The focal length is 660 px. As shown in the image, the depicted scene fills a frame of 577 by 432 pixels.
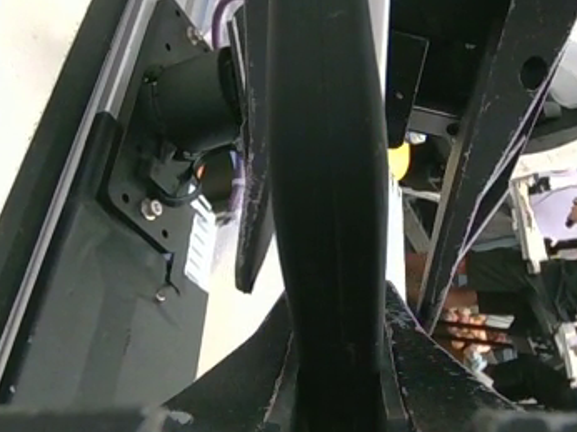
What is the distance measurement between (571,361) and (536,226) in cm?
69.0

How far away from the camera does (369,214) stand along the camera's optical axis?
0.072m

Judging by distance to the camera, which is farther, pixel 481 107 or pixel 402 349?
pixel 481 107

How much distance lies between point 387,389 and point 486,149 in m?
0.116

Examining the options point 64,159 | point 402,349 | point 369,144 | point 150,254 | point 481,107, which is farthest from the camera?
point 150,254

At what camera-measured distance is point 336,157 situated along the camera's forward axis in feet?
0.234

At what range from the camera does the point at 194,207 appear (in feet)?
1.569

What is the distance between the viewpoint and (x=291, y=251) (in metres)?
0.076

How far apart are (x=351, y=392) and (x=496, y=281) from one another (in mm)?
2982

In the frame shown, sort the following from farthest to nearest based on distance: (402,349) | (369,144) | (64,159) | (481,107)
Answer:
1. (64,159)
2. (481,107)
3. (402,349)
4. (369,144)

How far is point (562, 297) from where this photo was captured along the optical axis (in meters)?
2.706

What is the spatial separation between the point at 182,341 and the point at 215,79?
169mm

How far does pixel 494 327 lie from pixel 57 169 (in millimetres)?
3160

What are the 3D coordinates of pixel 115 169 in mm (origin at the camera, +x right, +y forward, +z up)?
(-103, 404, 28)

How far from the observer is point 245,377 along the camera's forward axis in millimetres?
90

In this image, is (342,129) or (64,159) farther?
(64,159)

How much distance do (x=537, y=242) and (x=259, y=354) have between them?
2.842 meters

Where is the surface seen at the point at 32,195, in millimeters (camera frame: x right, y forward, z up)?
(-133, 353, 10)

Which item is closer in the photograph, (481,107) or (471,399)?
(471,399)

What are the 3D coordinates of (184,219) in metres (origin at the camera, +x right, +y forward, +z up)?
(-0.071, 0.461, -0.002)

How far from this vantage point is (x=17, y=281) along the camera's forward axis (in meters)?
0.333

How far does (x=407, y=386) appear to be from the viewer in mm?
85

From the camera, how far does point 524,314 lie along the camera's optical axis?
298.7cm
